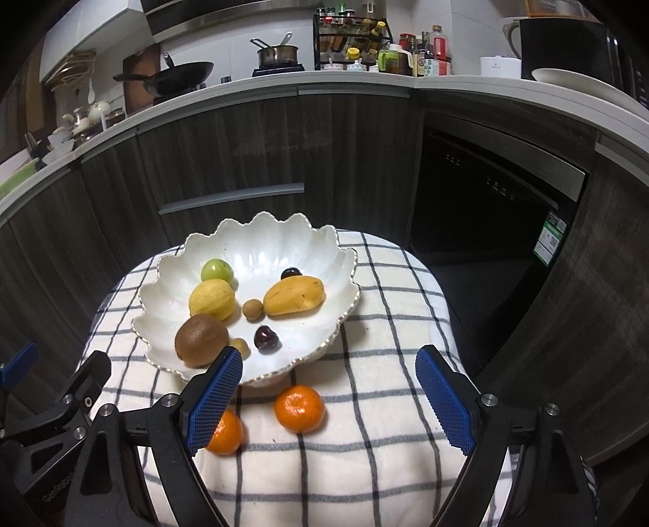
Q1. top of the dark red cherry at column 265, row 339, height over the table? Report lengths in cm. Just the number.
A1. 3.0

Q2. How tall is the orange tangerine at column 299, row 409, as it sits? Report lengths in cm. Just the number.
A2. 3.3

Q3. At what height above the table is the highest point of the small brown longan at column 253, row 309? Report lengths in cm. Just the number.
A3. 3.0

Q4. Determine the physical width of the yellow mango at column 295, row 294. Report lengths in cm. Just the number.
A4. 4.5

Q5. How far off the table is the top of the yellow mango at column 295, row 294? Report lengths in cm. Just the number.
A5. 4.5

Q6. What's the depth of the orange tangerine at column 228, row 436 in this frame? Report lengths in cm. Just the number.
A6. 17.3

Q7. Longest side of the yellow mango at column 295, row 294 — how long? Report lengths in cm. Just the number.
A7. 7.5

